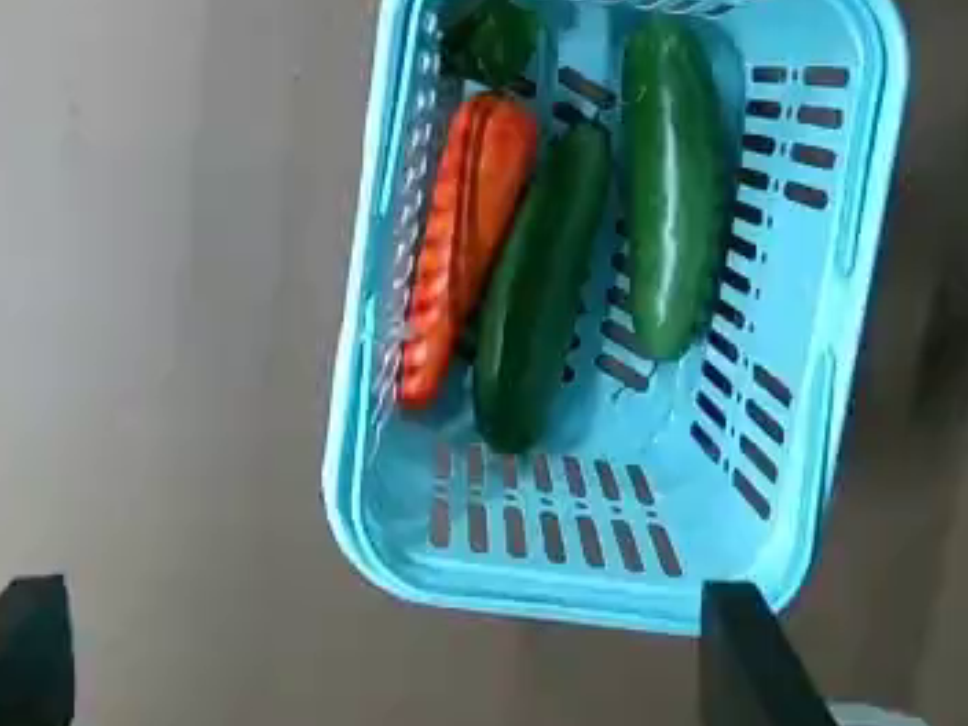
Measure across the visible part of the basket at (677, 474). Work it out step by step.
Physical size: about 20.0 cm
Edge pixels: (353, 238), (863, 302)
Size in pixels = sqrt((863 - 353)^2 + (302 - 238)^2) = 514 px
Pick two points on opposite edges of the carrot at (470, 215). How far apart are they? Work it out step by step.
Physical size: about 16.6 cm
Edge pixels: (415, 407), (504, 98)
Size in pixels = sqrt((504 - 415)^2 + (407 - 98)^2) = 322 px
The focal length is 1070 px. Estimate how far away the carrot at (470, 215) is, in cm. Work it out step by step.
Depth = focal length * physical size / size in pixels = 1070 * 16.6 / 322 = 55.2 cm
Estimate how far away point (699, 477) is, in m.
0.516
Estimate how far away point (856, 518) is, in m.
0.584
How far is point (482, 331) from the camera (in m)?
0.528
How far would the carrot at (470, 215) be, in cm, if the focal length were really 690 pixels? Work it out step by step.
Depth = focal length * physical size / size in pixels = 690 * 16.6 / 322 = 35.6 cm
